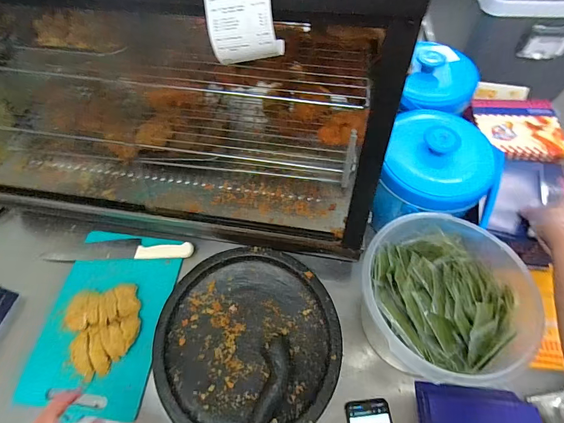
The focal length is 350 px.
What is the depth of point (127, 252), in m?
0.815
